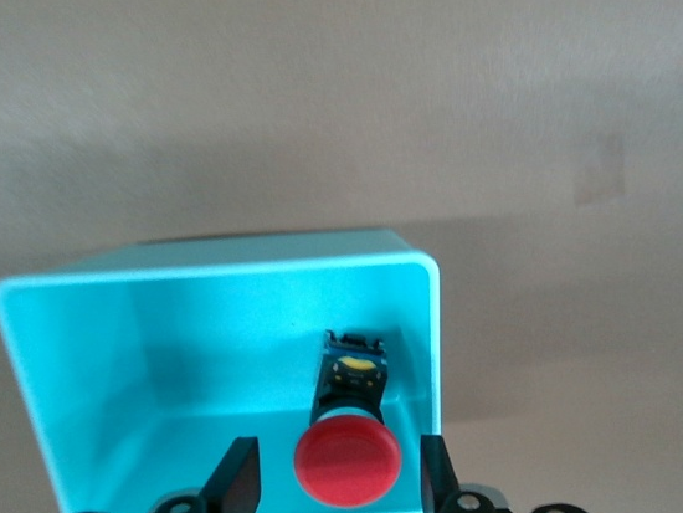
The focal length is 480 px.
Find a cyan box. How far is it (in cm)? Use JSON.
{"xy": [158, 353], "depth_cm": 23.1}
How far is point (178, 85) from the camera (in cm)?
19.7
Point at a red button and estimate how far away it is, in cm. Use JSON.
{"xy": [348, 456], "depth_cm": 16.6}
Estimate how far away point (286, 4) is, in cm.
19.0
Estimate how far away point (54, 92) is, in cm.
19.5
